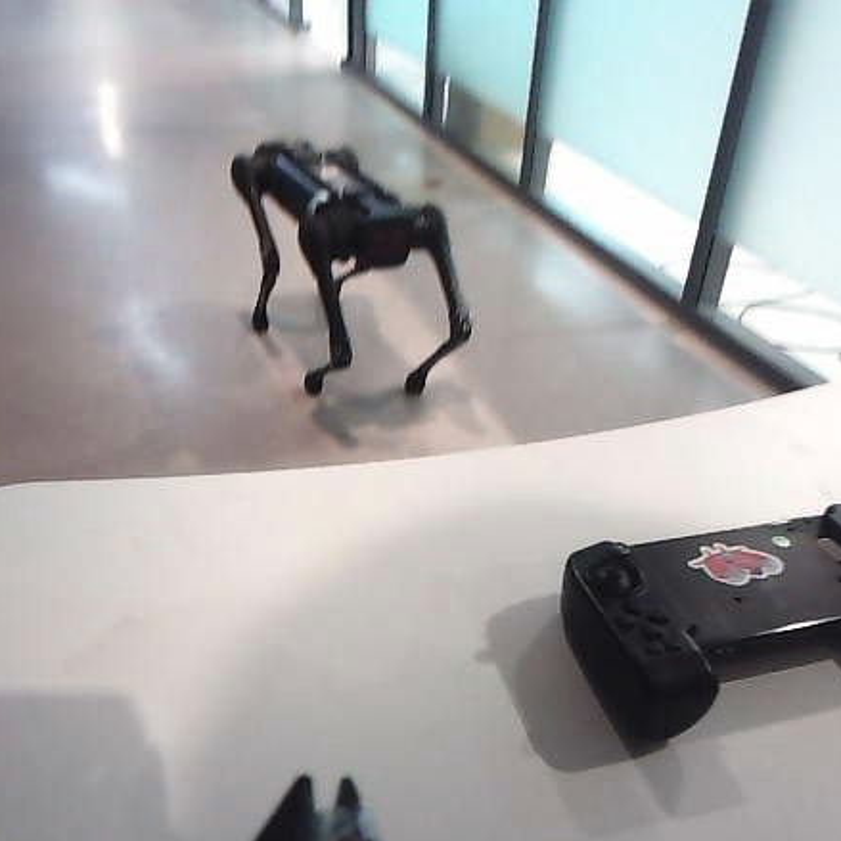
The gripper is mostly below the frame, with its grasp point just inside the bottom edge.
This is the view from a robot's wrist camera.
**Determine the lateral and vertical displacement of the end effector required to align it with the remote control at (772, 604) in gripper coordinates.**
The alignment correction needed for the remote control at (772, 604) in the gripper's own frame is 198 millimetres right and 206 millimetres down.

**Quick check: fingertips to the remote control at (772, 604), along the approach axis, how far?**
The approach depth from the fingertips to the remote control at (772, 604) is about 299 millimetres.

